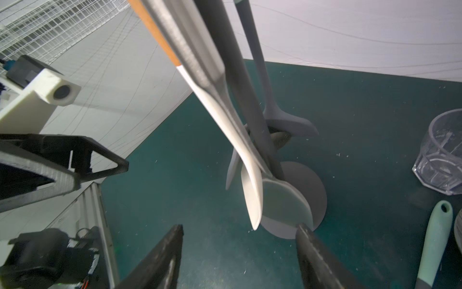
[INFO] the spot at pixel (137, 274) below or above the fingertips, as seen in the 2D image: below
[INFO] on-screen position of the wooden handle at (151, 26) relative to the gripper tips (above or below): above
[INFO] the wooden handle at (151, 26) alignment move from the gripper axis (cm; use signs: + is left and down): [4, -10]
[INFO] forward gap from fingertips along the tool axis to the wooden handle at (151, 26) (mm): 29
